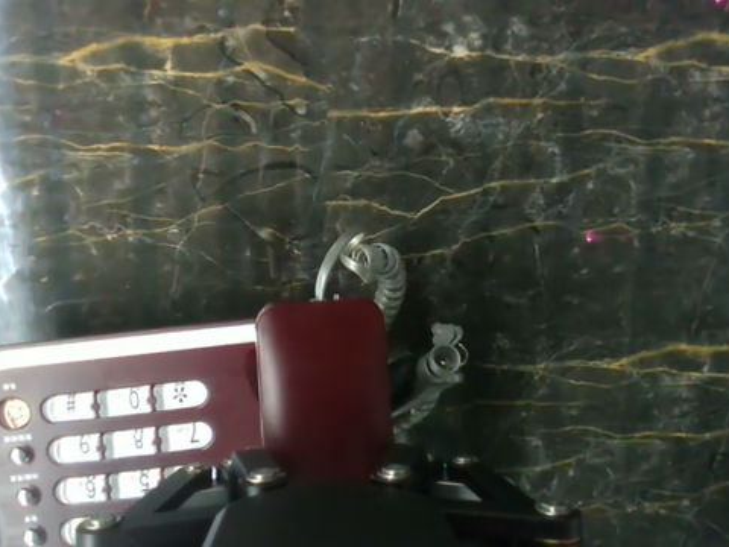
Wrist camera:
How far from the camera would you say the spot at (x=503, y=309) is?

about 33.1 centimetres

Find the distance between the spot at (x=157, y=119) and the camera.

about 30.2 centimetres

Distance of the spot at (x=409, y=360) from the lens?

about 33.3 centimetres

How far does the spot at (x=107, y=278) lie from the point of view of this shot?

about 31.6 centimetres

Tell me the distance from the viewpoint to the spot at (x=669, y=139).

about 31.7 centimetres

I'd like to know the distance between the spot at (x=489, y=78) and the spot at (x=107, y=278).

about 19.7 centimetres

